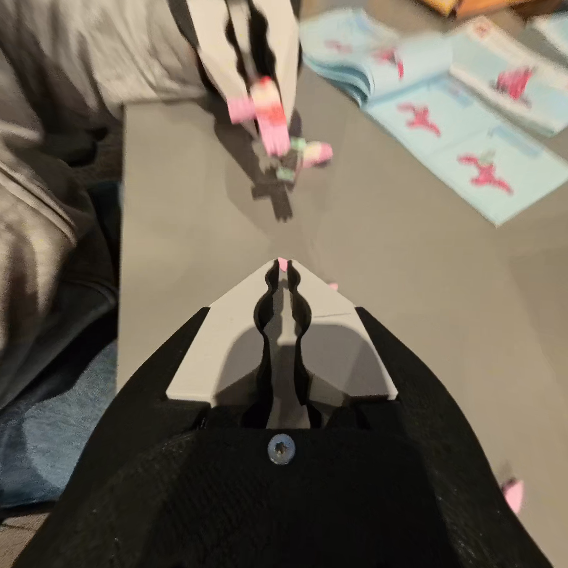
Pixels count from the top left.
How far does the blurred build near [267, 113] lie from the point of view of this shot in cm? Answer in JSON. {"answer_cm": 14.2}
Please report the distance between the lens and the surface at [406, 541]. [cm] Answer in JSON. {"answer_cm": 3.9}
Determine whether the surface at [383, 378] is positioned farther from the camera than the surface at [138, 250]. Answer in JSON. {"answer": false}
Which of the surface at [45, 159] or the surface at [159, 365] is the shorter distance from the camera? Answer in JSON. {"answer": "surface at [159, 365]"}
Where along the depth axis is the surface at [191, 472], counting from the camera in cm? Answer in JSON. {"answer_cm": 4.7}
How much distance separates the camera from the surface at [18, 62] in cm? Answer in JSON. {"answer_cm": 26.8}
